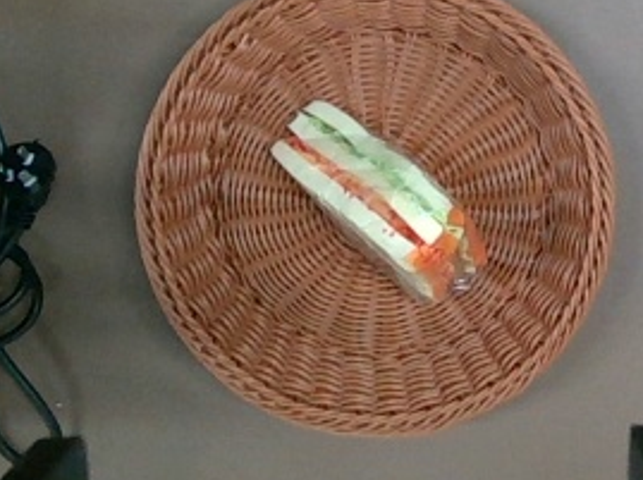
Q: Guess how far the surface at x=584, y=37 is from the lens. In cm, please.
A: 57.5 cm
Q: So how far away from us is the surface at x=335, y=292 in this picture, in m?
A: 0.625 m
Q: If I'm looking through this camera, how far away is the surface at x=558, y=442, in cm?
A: 64.5 cm
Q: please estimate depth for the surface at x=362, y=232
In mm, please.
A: 525 mm
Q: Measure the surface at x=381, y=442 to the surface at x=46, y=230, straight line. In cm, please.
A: 26.8 cm
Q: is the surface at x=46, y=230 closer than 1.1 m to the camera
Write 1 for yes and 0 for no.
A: 1
